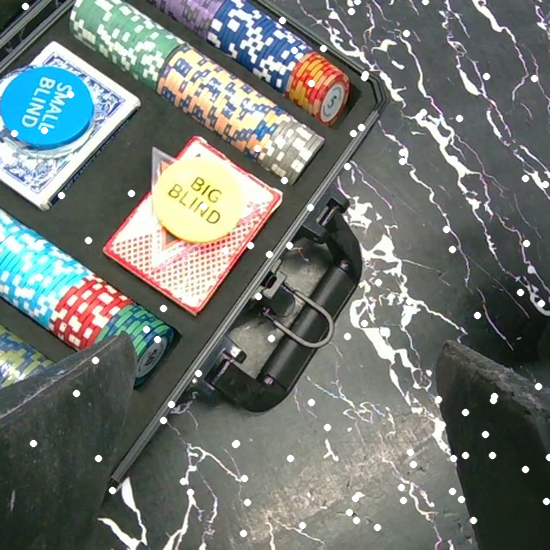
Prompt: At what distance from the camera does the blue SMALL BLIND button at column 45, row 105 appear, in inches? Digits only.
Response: 11.2

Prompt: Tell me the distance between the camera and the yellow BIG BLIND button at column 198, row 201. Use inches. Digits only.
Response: 11.3

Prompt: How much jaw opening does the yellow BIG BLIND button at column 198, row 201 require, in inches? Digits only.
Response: 2.0

